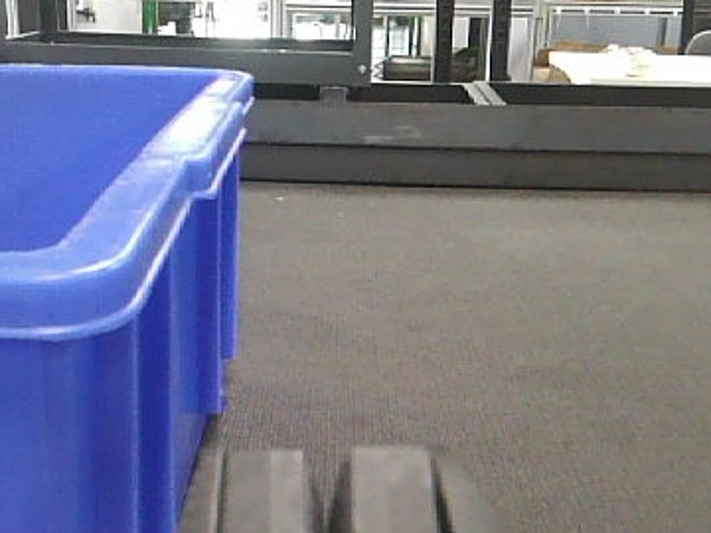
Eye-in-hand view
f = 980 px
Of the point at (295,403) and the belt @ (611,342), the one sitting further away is the belt @ (611,342).
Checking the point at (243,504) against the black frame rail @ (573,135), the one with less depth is the point at (243,504).
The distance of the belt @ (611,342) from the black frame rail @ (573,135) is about 17 in.
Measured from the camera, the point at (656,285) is 30 in away.
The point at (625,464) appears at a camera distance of 19 in.
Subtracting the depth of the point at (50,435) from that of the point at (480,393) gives 13 in.
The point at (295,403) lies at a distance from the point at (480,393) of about 4 in.
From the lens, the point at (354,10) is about 67 in away.
